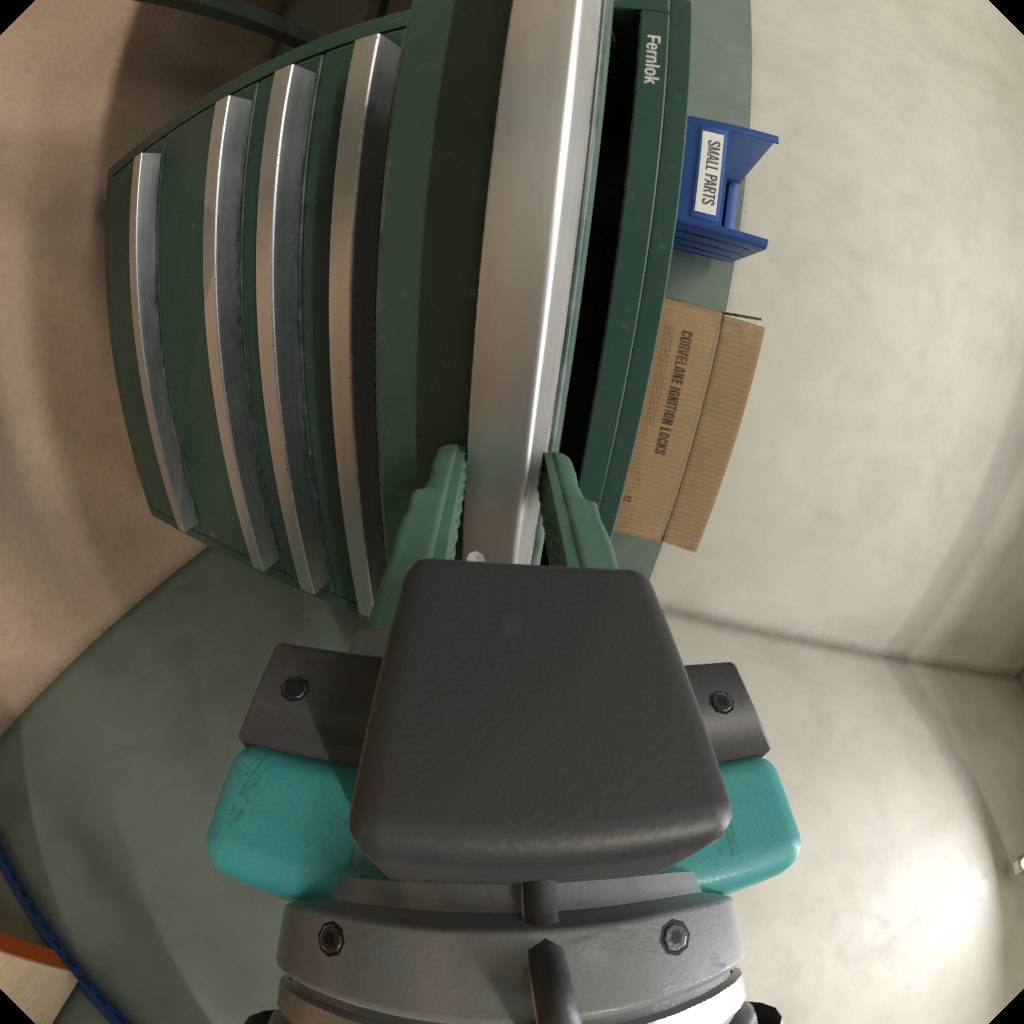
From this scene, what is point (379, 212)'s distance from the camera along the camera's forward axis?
27.1 centimetres

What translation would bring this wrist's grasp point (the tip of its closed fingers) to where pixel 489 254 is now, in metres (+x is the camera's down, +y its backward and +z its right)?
(-0.063, 0.053, -0.004)

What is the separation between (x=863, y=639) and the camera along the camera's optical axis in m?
0.797

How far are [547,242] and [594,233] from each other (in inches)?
18.23

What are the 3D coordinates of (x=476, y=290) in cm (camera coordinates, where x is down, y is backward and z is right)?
(-8.9, -15.4, -1.4)

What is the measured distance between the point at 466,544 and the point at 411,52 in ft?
0.746

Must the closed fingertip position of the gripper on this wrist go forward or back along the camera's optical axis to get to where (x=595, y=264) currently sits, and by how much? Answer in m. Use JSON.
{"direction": "forward", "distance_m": 0.315}

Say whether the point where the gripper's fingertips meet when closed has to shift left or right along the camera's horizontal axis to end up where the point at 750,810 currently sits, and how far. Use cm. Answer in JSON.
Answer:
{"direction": "right", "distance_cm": 3.6}

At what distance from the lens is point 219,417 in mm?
389

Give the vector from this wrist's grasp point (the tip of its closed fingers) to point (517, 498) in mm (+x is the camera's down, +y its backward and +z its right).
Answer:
(13, 12, 6)

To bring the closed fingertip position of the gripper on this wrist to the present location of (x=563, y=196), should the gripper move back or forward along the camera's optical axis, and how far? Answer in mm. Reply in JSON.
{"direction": "back", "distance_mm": 66}

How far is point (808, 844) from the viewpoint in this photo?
0.426m

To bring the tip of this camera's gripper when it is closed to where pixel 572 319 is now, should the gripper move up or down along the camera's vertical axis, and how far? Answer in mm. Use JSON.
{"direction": "up", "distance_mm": 57}

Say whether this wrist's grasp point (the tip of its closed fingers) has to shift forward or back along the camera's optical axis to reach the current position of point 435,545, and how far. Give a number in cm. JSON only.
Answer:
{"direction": "back", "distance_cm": 6.2}

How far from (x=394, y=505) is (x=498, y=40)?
234 millimetres

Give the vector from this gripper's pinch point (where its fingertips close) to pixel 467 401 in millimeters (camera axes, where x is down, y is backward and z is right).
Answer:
(-30, -11, -16)

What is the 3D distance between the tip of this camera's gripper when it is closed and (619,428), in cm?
17.0

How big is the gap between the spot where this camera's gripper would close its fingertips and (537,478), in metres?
0.015

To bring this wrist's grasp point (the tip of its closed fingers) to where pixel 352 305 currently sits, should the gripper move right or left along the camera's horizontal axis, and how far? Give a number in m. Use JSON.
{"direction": "left", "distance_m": 0.121}

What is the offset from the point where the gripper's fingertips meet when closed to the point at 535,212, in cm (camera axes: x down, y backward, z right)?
(-7.2, 6.3, 1.1)
